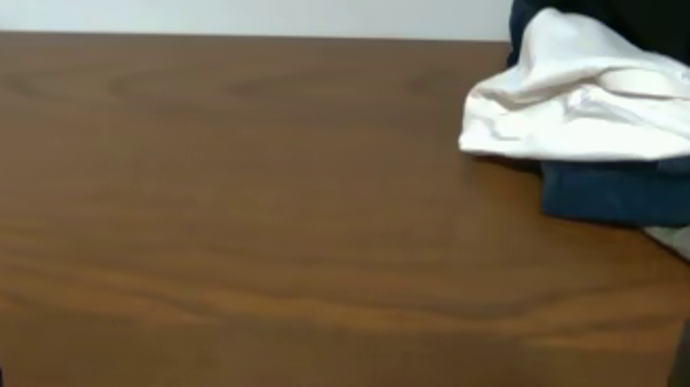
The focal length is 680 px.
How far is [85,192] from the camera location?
0.429 metres

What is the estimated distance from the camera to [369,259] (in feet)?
1.230

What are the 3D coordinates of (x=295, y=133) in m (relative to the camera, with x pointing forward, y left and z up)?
(0.484, 0.035, 0.043)

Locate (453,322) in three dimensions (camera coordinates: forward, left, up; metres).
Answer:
(0.337, -0.052, -0.061)

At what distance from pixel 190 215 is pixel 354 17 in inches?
11.12

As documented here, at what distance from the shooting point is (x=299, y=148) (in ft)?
1.537

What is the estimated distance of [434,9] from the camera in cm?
59.6

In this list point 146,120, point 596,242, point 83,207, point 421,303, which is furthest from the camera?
point 146,120

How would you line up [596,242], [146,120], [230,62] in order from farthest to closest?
1. [230,62]
2. [146,120]
3. [596,242]

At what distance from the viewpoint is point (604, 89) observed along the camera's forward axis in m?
0.381

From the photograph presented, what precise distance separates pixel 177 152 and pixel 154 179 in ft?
0.109

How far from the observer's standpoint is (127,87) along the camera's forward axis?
21.51 inches

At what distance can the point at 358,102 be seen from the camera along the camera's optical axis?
521 mm

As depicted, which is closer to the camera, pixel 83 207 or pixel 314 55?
pixel 83 207

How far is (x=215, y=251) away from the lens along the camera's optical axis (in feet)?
1.256

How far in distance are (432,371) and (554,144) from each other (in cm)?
16.1

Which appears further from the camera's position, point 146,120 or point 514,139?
point 146,120

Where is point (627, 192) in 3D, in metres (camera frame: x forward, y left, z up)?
(0.375, -0.154, 0.001)

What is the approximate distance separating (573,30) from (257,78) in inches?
10.13

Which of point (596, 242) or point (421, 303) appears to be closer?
point (421, 303)

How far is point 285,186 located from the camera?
0.433 m

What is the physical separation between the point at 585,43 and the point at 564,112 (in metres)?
0.042

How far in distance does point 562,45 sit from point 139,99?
0.318 metres
